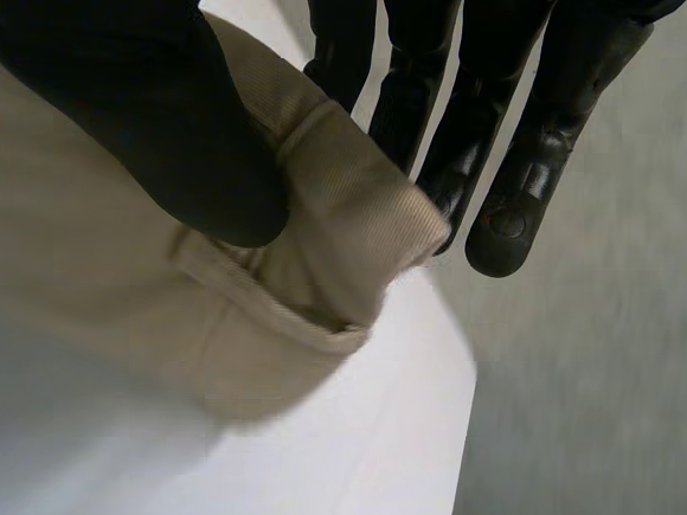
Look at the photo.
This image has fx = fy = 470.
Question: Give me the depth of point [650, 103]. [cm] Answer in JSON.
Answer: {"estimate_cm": 53.5}

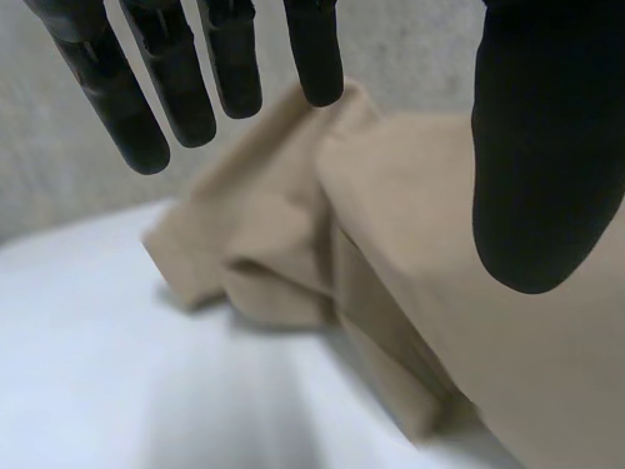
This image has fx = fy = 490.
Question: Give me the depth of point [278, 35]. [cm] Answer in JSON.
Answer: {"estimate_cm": 72.7}

